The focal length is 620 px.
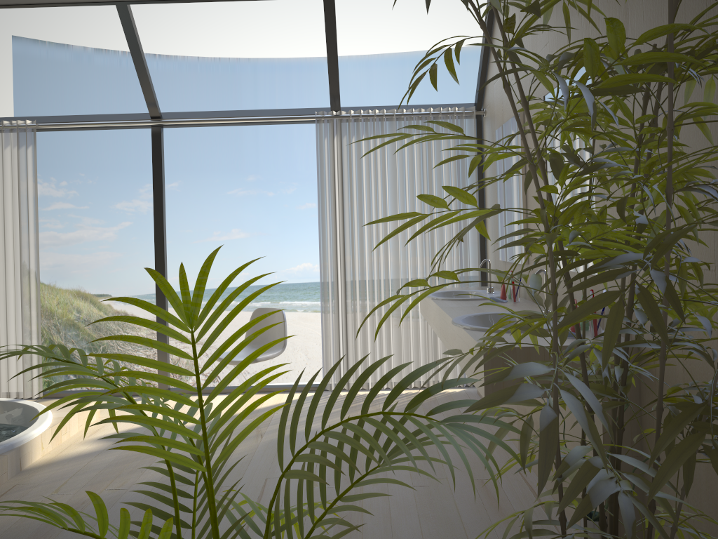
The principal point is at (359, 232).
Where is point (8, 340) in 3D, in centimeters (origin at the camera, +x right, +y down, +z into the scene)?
(-260, 80, 460)

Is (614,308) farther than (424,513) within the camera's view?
No

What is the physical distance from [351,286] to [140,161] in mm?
11006

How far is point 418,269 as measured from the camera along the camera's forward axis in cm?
460

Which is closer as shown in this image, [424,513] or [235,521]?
[235,521]

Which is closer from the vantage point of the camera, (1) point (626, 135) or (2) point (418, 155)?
(1) point (626, 135)

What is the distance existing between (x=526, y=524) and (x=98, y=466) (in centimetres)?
289

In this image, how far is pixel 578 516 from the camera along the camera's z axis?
0.79 metres

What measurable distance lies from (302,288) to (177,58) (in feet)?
20.2

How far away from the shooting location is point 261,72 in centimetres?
1498

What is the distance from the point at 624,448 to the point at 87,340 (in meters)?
13.5

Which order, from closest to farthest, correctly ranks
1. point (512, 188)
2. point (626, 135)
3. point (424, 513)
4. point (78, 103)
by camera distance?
point (626, 135) < point (424, 513) < point (512, 188) < point (78, 103)

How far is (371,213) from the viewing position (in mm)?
4599

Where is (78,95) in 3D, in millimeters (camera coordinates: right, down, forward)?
(-6173, -2996, 13645)

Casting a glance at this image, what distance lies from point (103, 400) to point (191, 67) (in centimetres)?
1479

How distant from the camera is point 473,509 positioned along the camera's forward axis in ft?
8.59

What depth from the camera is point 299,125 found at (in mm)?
15027

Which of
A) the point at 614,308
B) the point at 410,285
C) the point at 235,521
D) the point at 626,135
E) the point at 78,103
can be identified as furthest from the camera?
the point at 78,103

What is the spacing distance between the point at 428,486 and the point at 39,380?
3.26 metres

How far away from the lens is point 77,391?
4.78m

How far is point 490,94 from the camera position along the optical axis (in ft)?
14.4

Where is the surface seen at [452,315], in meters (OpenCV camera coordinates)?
(0.45, 0.40, 2.98)

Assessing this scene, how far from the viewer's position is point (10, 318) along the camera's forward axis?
4.63 metres
